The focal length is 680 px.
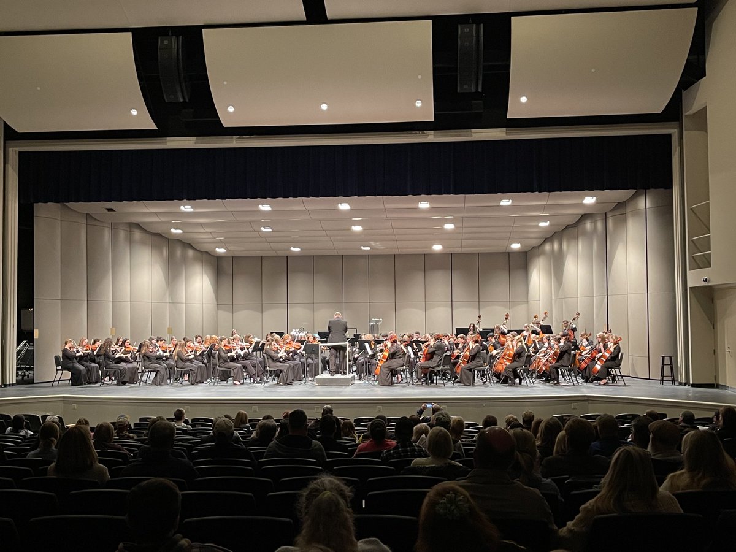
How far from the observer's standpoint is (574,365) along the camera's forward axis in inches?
585

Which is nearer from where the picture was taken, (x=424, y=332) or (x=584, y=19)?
(x=584, y=19)

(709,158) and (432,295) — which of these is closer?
(709,158)

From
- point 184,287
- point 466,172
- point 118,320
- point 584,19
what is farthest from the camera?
point 184,287

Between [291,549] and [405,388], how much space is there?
39.9 ft

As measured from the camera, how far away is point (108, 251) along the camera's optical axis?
19125mm

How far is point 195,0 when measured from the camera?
11570 millimetres

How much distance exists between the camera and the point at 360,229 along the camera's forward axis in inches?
821

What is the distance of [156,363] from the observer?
15891 millimetres

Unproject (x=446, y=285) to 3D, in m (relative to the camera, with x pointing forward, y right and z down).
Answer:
(26.91, 3.10, 0.37)

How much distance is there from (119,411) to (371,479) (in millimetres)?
10291

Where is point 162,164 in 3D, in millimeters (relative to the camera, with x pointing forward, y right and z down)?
(15211, -4573, -2488)

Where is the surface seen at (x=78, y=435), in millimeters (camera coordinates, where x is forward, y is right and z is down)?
(4219, -1782, 985)

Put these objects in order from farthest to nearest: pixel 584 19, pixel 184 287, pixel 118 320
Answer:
1. pixel 184 287
2. pixel 118 320
3. pixel 584 19

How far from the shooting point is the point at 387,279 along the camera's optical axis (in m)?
27.2

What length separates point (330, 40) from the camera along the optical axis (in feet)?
40.1

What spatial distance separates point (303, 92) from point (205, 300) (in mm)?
14725

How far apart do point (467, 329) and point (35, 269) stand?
13.3 meters

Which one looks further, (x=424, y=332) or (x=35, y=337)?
(x=424, y=332)

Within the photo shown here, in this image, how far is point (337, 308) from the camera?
27.1 m

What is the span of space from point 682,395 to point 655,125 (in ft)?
18.5

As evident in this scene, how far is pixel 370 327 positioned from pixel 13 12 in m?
14.7

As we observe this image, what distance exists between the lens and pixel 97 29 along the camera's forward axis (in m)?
12.5
